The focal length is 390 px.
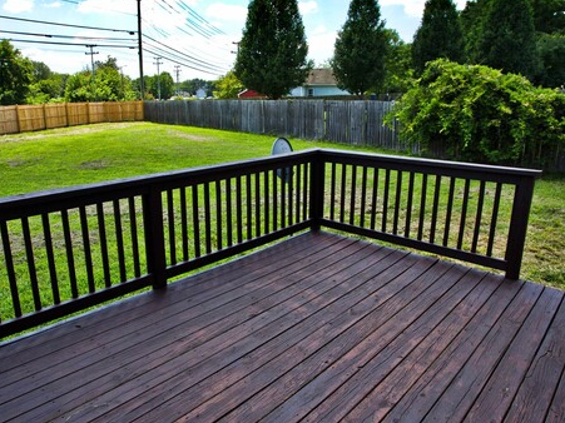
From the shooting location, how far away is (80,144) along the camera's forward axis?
1169 centimetres

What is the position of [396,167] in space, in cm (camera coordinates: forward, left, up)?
(328, -92, 37)

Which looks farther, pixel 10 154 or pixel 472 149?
pixel 10 154

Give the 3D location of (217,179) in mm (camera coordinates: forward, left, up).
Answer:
(2880, 492, 239)

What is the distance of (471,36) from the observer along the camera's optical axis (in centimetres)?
2176

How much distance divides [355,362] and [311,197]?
2.07 meters

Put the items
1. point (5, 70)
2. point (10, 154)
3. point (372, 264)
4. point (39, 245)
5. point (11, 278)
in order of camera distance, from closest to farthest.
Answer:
point (11, 278) < point (372, 264) < point (39, 245) < point (10, 154) < point (5, 70)

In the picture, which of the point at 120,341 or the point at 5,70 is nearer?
the point at 120,341

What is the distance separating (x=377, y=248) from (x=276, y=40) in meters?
17.9

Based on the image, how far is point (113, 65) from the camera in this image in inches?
2240

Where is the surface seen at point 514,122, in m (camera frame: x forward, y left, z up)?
(6.99, -3.91, 1.54)

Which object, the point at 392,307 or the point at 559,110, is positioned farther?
the point at 559,110

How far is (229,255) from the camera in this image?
121 inches

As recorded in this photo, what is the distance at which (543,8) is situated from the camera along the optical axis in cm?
2976

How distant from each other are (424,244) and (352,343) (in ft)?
4.76

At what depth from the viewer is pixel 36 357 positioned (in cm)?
192

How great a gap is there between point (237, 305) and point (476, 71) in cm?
719

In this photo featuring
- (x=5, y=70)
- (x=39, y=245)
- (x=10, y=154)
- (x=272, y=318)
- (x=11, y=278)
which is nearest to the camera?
(x=11, y=278)

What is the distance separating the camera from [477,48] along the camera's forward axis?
19744 mm

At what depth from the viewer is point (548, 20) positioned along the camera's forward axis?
3010 centimetres

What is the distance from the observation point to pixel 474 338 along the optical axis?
2.23 m

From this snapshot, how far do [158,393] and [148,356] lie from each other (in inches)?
11.8

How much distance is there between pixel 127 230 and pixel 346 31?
798 inches
